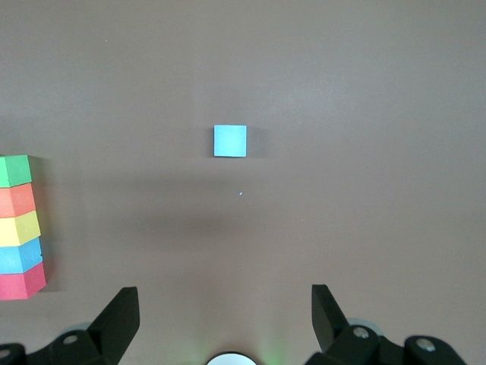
The green block at pixel (x=14, y=166) lies at roughly 585 millimeters from the camera.
The estimated width of the light blue block at pixel (x=230, y=137) is 60 millimeters.
The scene depth at the yellow block at pixel (x=19, y=230) is 600 millimeters.
